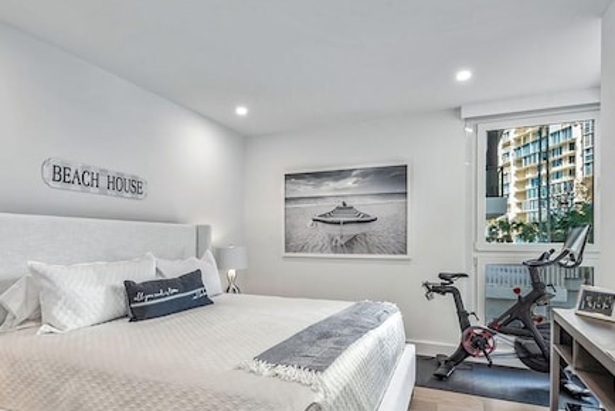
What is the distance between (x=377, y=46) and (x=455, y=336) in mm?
2873

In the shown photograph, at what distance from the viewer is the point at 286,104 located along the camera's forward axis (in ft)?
12.6

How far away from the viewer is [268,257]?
472cm

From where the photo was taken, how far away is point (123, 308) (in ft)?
7.76

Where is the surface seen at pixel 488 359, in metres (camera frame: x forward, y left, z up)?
(3.31, -1.59, -1.37)

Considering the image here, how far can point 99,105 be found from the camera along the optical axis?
299 cm

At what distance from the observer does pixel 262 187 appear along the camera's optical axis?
15.9 ft

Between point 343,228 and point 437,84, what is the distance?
1.79 metres

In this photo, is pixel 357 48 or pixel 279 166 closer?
pixel 357 48

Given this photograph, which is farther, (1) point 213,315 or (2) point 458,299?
(2) point 458,299

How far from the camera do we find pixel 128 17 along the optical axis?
2368 millimetres

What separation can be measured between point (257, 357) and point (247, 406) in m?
0.30

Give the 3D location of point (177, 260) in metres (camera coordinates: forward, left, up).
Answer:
(3.33, 1.16, -0.50)

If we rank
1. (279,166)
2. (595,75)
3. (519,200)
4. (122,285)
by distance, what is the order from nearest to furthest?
(122,285)
(595,75)
(519,200)
(279,166)

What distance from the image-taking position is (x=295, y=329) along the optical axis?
6.99 feet

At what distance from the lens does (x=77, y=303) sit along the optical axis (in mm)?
2101

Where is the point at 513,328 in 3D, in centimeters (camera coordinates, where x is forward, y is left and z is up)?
(342, -185, -112)

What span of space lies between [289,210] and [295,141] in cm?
84

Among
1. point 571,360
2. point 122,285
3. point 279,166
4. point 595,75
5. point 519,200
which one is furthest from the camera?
point 279,166

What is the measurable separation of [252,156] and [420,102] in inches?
83.0

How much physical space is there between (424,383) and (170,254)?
2.50 meters

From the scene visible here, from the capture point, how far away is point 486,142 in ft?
13.2

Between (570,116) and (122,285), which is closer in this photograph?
(122,285)
